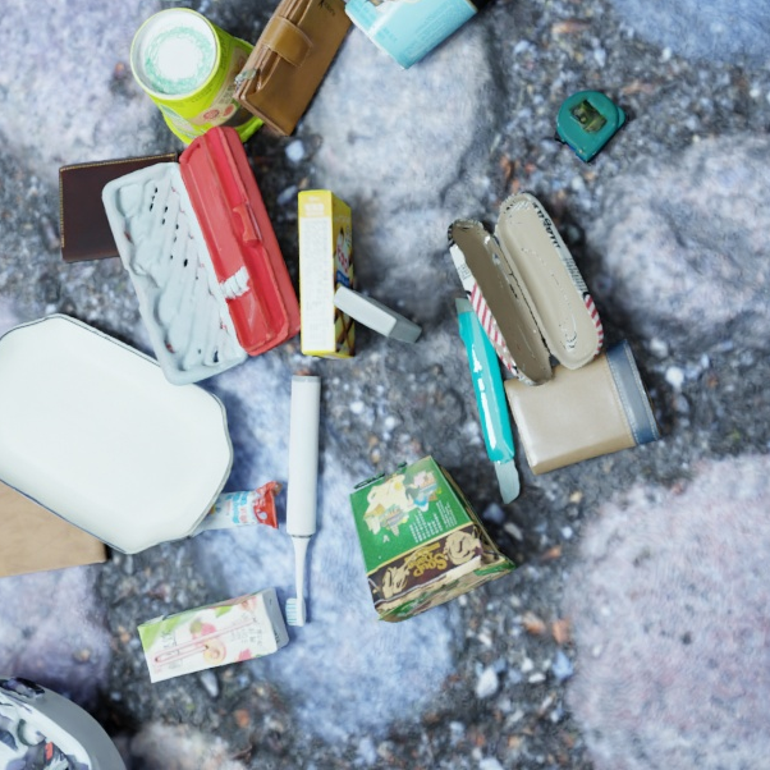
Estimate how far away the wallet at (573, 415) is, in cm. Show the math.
Opposite edges: (517, 432), (645, 388)
Actual span across the line of sight ≈ 11.6 cm
Apparent span = √((645 - 517)² + (432 - 388)²) = 135 px
Focal length ≈ 1170 px
Depth = focal length · actual span / apparent span = 1170 · 11.6 / 135 = 100.5 cm
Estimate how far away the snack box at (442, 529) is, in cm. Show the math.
Opposite edges: (380, 619), (511, 559)
Actual span across the line of sight ≈ 12.1 cm
Apparent span = √((511 - 380)² + (619 - 559)²) = 144 px
Depth = focal length · actual span / apparent span = 1170 · 12.1 / 144 = 98.3 cm
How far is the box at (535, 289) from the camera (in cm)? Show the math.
Opposite edges: (502, 202), (584, 366)
Actual span across the line of sight ≈ 15.5 cm
Apparent span = √((584 - 502)² + (366 - 202)²) = 183 px
Depth = focal length · actual span / apparent span = 1170 · 15.5 / 183 = 99.1 cm
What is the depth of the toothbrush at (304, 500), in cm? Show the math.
Opposite edges: (306, 376), (298, 626)
Actual span across the line of sight ≈ 22.3 cm
Apparent span = √((306 - 298)² + (626 - 376)²) = 250 px
Depth = focal length · actual span / apparent span = 1170 · 22.3 / 250 = 104.4 cm
